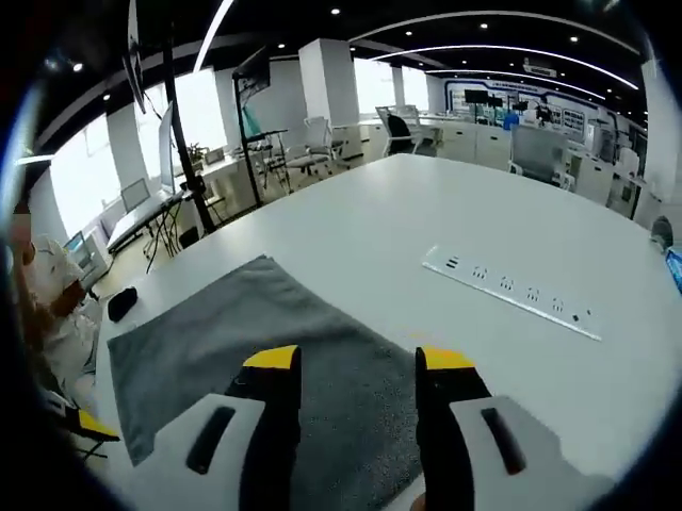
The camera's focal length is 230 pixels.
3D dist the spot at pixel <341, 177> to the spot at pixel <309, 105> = 4.059m
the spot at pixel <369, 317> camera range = 0.240m
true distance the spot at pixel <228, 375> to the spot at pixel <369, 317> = 0.170m
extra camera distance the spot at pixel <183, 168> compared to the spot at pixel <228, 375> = 0.341m
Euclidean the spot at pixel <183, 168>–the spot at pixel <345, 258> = 0.610m
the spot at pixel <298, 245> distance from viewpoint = 0.384m
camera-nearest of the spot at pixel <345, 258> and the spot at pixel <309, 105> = The spot at pixel <345, 258>
